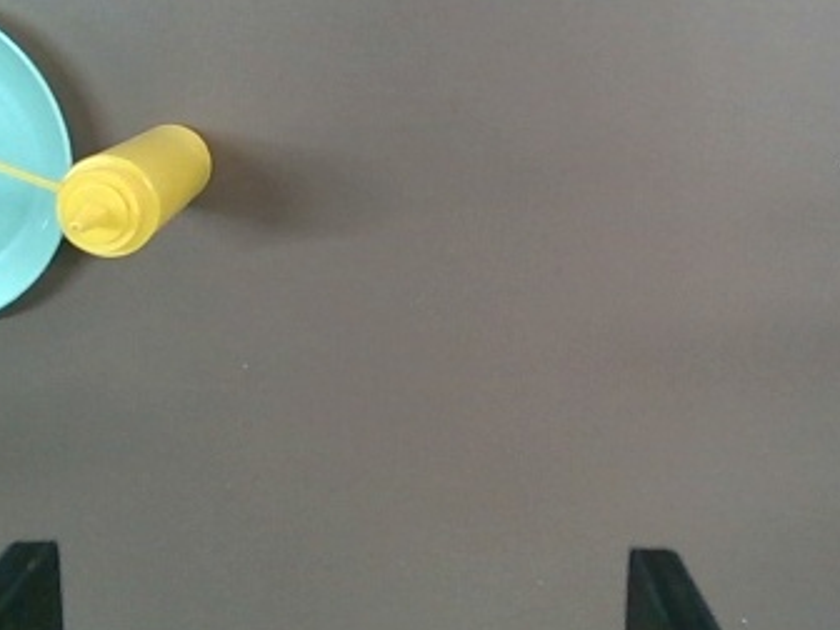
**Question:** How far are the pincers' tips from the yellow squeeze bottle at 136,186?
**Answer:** My estimate: 309 mm.

